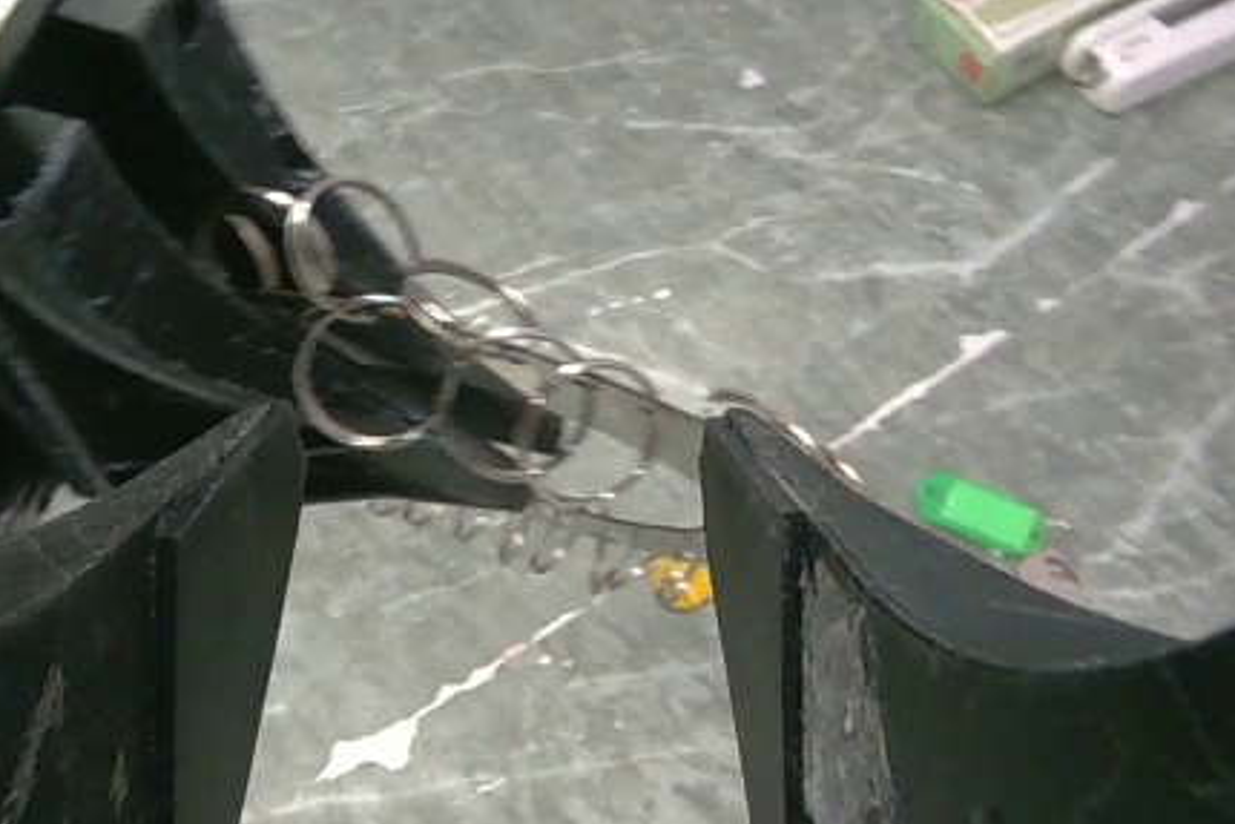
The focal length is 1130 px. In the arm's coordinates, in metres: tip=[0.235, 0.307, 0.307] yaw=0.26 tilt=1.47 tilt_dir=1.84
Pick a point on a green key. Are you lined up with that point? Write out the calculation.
Green key: pixel (966, 509)
Spot straight below the gripper: (632, 803)
Offset right in the picture ≈ 0.134 m
Offset up in the picture ≈ 0.102 m
Picture right, in the arm's axes = (cos(yaw), sin(yaw)) = (cos(0.26), sin(0.26)) = (0.966, 0.257)
Picture up, in the arm's axes = (-sin(yaw), cos(yaw)) = (-0.257, 0.966)
Move = offset right × picture right + offset up × picture up = 0.134 × (0.966, 0.257) + 0.102 × (-0.257, 0.966) = (0.103, 0.133) m
New position = tip + move = (0.235, 0.307) + (0.103, 0.133) = (0.338, 0.440) m
Distance to move = √(0.103² + 0.133²) = 0.168 m
Lined up (within 0.02 m)? 0.168 ≥ 0.02, so no
